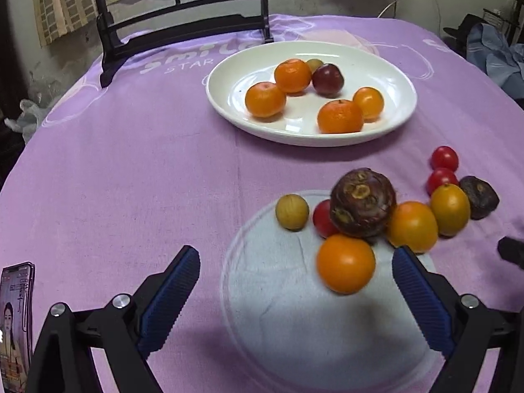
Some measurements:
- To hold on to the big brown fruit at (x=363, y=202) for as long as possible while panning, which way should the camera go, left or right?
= right
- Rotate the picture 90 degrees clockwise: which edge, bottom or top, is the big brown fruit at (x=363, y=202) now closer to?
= bottom
